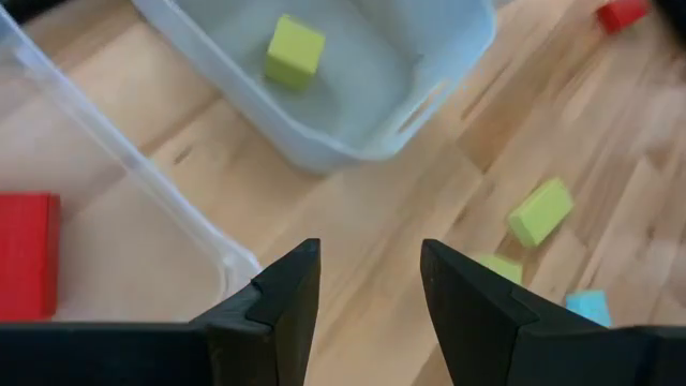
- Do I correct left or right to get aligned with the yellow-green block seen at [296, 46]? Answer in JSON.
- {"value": "left"}
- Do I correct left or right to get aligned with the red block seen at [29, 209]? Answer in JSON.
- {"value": "left"}
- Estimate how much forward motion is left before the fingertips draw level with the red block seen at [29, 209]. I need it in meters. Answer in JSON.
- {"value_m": 0.055}
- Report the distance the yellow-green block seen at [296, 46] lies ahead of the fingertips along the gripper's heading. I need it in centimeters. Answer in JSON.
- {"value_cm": 13.7}
